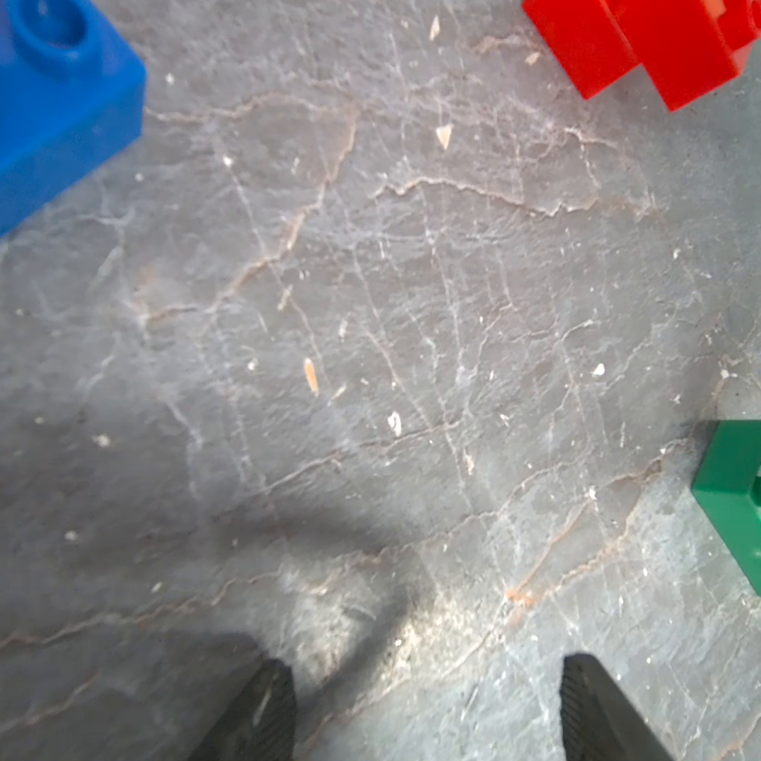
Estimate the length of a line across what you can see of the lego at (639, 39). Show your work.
True size ≈ 5.3 cm
Edge pixels: (545, 39), (756, 39)
Apparent size = 756 − 545 = 211 px
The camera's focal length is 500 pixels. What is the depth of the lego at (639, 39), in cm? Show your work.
Distance from the camera = focal length × true size ÷ apparent size = 500 × 5.3 ÷ 211 = 12.6 cm
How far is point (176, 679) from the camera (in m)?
0.088
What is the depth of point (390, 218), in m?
0.114
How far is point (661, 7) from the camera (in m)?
0.124
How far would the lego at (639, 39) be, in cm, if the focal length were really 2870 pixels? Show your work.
Distance from the camera = focal length × true size ÷ apparent size = 2870 × 5.3 ÷ 211 = 72.1 cm
